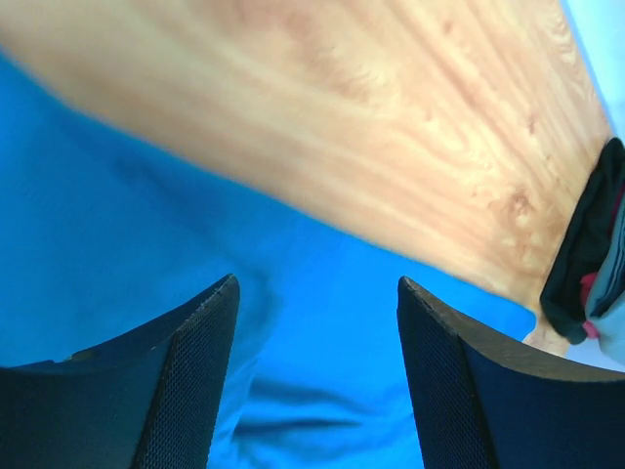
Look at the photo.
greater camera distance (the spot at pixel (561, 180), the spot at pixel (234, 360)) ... the spot at pixel (561, 180)
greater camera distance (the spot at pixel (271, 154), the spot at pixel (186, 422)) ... the spot at pixel (271, 154)
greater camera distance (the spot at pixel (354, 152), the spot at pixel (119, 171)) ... the spot at pixel (354, 152)
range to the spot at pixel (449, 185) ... 27 cm
